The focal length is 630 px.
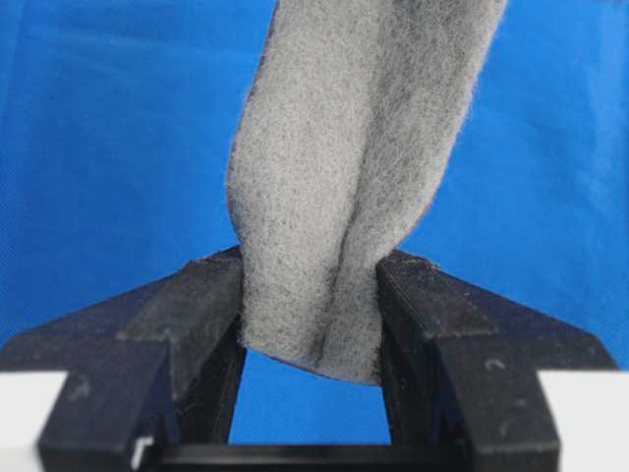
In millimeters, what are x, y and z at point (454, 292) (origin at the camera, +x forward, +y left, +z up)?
(114, -27, -11)

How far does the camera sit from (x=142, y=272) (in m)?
0.256

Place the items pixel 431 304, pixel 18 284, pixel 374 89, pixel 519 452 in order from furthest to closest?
pixel 18 284 > pixel 374 89 > pixel 431 304 > pixel 519 452

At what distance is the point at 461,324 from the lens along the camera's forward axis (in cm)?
10.0

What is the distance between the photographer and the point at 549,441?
7.1 cm

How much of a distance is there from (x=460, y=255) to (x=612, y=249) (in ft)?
0.205

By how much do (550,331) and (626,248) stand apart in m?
0.186

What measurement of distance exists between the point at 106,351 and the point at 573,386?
0.064 m

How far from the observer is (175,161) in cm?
26.2

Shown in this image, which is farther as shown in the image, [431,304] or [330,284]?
[330,284]

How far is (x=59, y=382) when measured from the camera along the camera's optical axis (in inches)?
3.31

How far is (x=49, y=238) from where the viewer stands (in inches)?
10.12

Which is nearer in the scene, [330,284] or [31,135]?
[330,284]

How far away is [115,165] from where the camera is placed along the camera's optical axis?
0.262 meters

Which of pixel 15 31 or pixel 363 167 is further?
pixel 15 31

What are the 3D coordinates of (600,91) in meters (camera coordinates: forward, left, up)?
(0.264, -0.126, 0.059)

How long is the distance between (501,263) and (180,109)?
0.487 feet

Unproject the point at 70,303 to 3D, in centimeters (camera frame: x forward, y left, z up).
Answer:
(25.3, 9.5, -2.9)

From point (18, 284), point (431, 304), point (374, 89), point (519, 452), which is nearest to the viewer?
point (519, 452)

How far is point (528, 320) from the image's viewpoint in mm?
101

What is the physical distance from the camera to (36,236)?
257 mm

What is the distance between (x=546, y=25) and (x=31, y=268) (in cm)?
24.0

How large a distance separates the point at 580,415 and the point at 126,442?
0.053 meters
